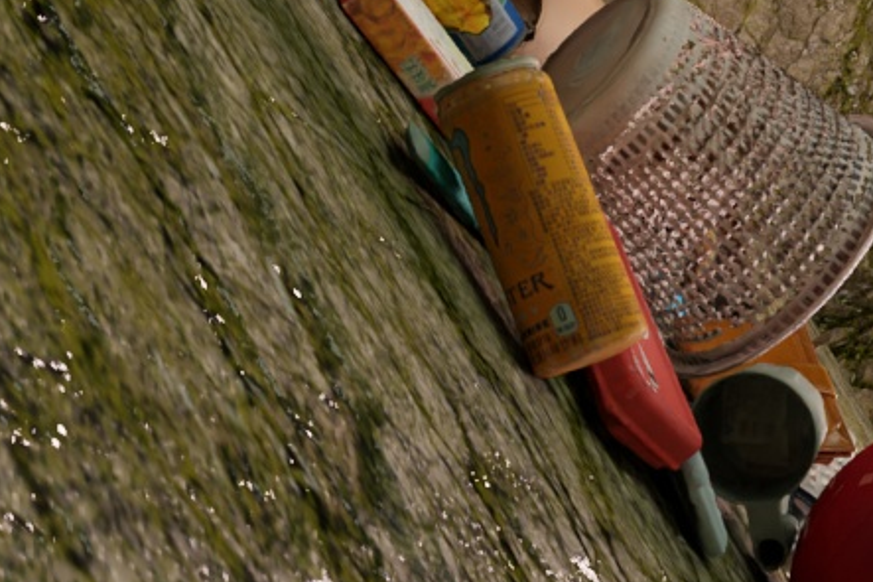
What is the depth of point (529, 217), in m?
0.83
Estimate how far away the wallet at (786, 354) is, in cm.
129.3
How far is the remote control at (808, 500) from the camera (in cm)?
127.4
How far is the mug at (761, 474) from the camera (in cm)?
116.4
